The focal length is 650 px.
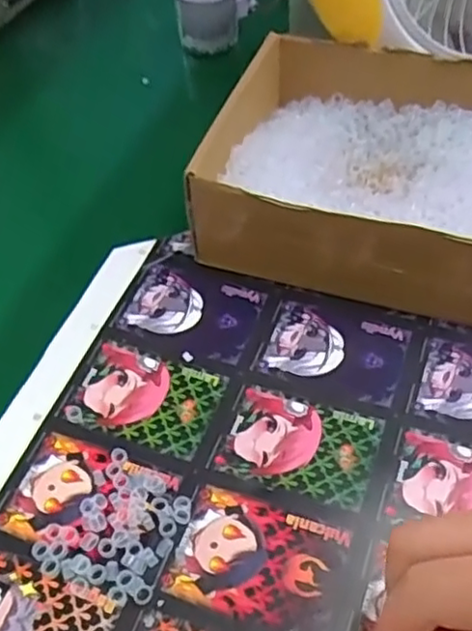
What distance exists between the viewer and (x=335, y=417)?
0.358 metres

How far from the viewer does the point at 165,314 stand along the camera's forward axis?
0.410 m

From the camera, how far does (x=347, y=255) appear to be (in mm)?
382

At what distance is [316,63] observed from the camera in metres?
0.485

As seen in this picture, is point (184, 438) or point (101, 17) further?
point (101, 17)

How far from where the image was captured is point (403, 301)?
395 mm

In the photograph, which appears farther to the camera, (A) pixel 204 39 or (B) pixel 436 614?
(A) pixel 204 39

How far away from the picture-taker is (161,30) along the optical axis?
2.209 feet

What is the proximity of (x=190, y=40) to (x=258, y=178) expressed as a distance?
0.261 meters

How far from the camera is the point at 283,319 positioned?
1.325 feet

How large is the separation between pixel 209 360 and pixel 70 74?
460 mm

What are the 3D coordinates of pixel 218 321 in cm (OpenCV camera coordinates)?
(-1.1, 0.4, 40.7)

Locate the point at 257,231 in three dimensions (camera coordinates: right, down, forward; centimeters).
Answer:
(1.3, -4.9, 39.0)

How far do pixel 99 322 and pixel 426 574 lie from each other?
253 mm

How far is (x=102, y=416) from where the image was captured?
1.203ft

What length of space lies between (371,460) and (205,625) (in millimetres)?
117

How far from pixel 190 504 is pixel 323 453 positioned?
0.246 feet

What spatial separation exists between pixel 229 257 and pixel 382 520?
0.615ft

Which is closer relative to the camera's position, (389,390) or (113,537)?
(113,537)

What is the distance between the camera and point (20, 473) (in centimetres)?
34.7

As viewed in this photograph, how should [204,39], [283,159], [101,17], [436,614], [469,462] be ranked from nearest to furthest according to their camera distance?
1. [436,614]
2. [469,462]
3. [283,159]
4. [204,39]
5. [101,17]

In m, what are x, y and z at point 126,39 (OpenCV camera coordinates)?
(-0.108, -0.274, 0.677)

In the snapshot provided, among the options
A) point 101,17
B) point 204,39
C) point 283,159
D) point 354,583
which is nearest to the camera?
point 354,583
